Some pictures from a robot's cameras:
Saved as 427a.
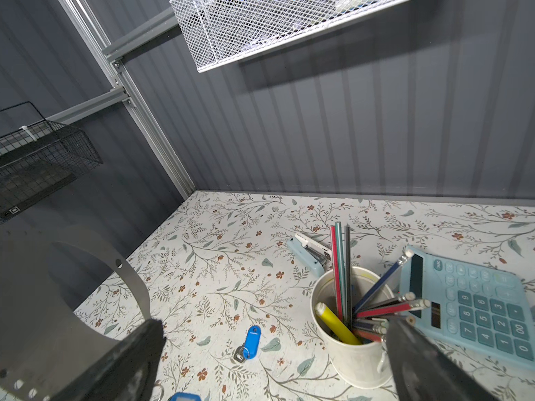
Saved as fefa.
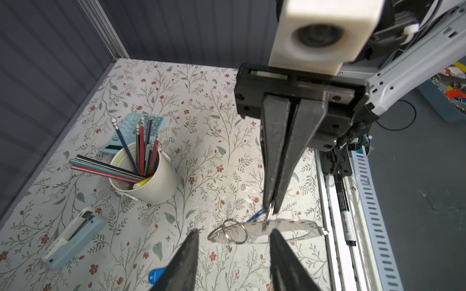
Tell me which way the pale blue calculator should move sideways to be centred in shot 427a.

left

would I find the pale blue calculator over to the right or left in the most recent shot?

left

